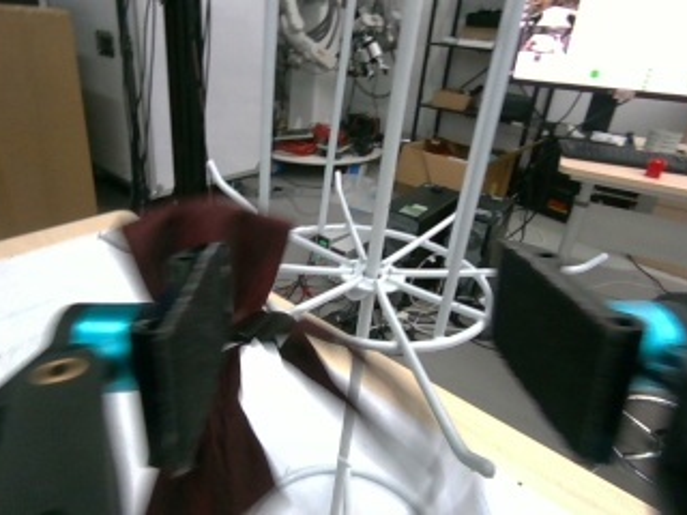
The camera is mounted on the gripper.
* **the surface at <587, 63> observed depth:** 1392 millimeters.
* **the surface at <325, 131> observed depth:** 3105 millimeters.
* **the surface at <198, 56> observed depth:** 1300 millimeters.
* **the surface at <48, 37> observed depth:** 1682 millimeters.
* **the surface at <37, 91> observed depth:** 1704 millimeters.
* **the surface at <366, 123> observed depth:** 3435 millimeters.
